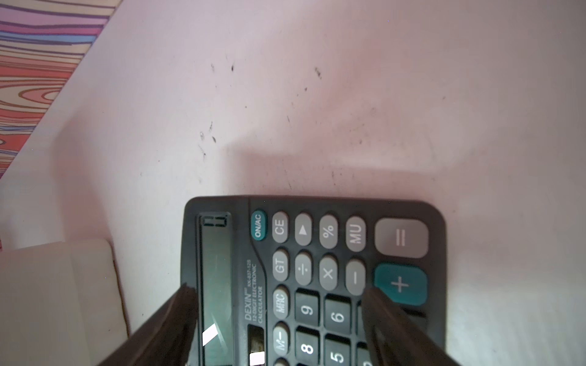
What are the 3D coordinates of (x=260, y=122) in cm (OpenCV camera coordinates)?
(-1.7, -4.2, 15.4)

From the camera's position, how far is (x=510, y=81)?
0.093 metres

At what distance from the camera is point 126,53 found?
23.3 cm

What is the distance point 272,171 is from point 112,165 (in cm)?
23.2

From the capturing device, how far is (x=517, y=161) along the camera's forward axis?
0.304ft

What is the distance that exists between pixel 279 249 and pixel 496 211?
108mm

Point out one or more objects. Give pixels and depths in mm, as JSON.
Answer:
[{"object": "black calculator", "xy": [317, 254], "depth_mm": 109}]

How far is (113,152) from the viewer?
0.835ft

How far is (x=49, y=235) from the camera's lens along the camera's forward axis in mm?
385

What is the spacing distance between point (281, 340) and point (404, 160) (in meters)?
0.115

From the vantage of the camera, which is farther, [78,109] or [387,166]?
[78,109]

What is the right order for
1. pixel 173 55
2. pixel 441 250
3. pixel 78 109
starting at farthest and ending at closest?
pixel 78 109 → pixel 173 55 → pixel 441 250

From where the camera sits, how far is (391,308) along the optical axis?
76 mm

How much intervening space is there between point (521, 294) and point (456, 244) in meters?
0.031

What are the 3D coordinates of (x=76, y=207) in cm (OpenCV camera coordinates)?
(-31.9, 3.7, 31.7)

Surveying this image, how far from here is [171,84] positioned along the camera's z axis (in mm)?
199

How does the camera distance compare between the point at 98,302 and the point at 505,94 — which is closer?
the point at 505,94

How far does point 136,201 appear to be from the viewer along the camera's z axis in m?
0.236
